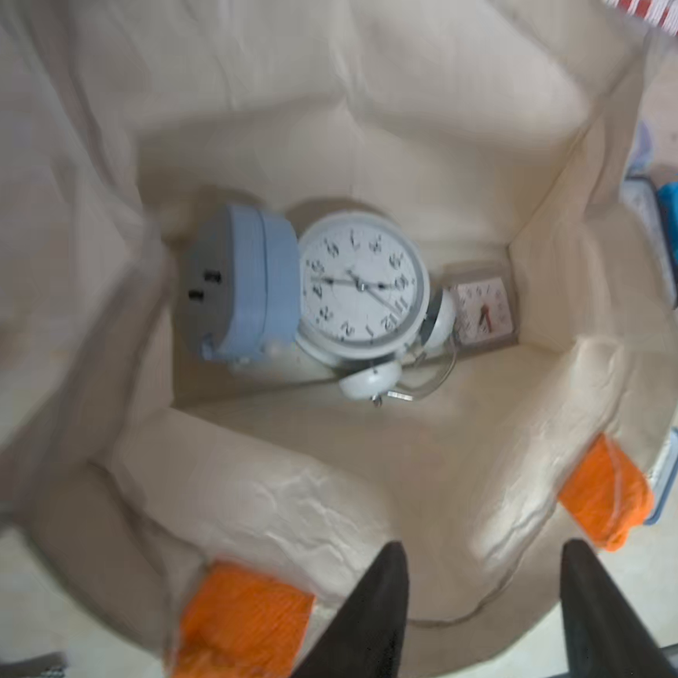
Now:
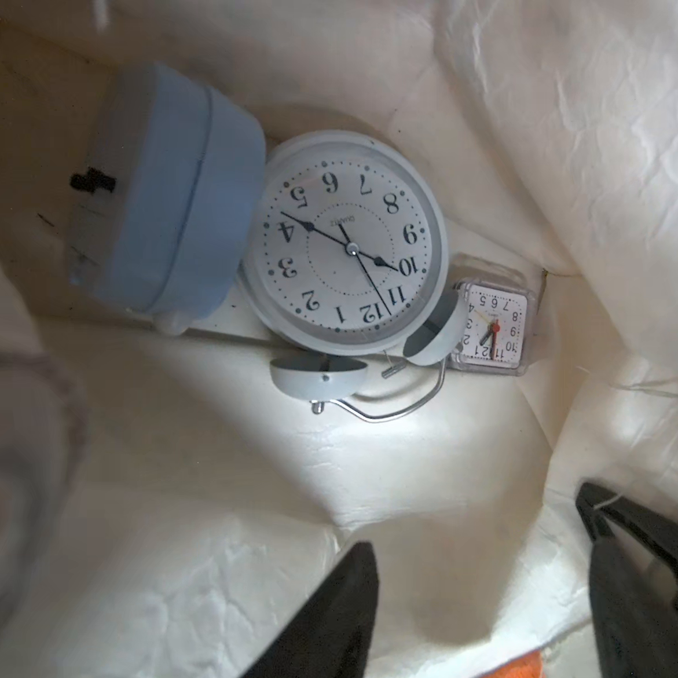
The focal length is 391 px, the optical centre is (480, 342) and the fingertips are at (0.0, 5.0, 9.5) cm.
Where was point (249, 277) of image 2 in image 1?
[305, 331]
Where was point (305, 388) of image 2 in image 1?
[362, 386]
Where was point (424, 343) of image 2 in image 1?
[430, 331]
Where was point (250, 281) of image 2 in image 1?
[307, 334]
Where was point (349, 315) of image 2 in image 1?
[375, 328]
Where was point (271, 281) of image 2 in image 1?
[319, 326]
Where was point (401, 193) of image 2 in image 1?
[379, 237]
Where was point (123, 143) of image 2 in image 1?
[220, 256]
